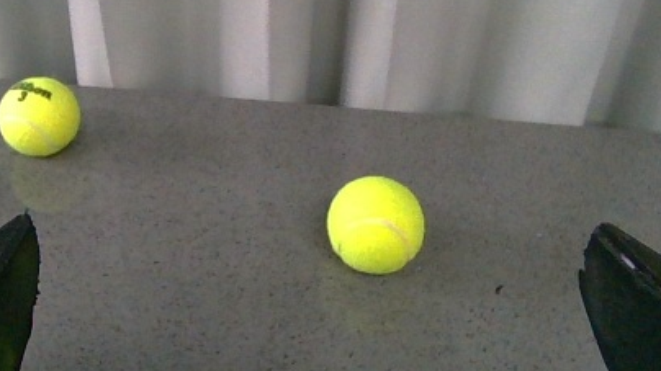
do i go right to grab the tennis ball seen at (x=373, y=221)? yes
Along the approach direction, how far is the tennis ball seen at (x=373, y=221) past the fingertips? The tennis ball seen at (x=373, y=221) is 26.4 centimeters ahead.
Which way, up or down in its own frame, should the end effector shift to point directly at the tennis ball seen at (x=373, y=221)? In the gripper's own frame, pointing straight at the tennis ball seen at (x=373, y=221) requires the gripper to move down.
